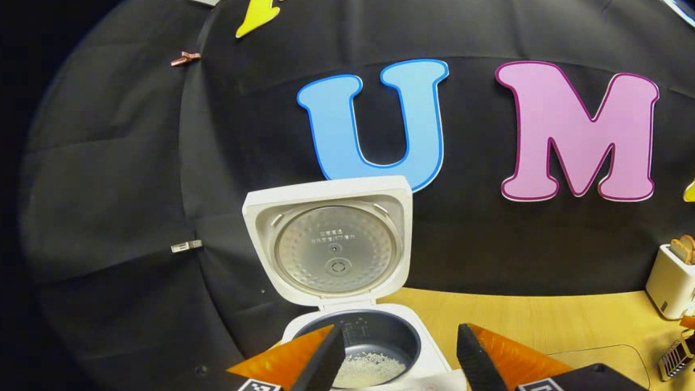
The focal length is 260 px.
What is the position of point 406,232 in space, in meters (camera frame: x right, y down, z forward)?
(0.087, 0.061, 0.370)

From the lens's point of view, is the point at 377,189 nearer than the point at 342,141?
Yes

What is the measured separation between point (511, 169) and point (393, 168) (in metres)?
0.230

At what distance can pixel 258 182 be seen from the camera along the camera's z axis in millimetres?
716

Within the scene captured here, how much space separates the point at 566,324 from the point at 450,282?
1.091ft

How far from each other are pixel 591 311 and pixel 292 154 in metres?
0.870

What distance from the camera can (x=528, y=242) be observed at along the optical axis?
439 millimetres

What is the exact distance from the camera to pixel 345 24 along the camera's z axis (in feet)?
1.470

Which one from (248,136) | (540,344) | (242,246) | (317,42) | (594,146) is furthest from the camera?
(242,246)

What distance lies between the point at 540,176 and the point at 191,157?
0.934m

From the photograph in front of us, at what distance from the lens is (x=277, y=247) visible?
14.76 inches

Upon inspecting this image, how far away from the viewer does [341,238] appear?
378mm

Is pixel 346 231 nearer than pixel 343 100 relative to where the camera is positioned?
Yes

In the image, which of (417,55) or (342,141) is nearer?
(417,55)

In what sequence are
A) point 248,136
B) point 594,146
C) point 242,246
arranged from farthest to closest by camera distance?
point 242,246 > point 248,136 > point 594,146

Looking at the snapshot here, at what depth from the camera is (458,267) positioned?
547 mm

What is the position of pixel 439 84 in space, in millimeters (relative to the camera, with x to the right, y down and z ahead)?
(155, -233, 408)

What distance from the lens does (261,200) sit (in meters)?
0.337

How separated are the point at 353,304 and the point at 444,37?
585mm

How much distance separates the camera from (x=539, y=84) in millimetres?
313

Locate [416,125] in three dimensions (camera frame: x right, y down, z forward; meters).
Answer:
(0.124, -0.151, 0.456)

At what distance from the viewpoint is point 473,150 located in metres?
0.425

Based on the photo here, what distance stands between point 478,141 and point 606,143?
10.28 inches
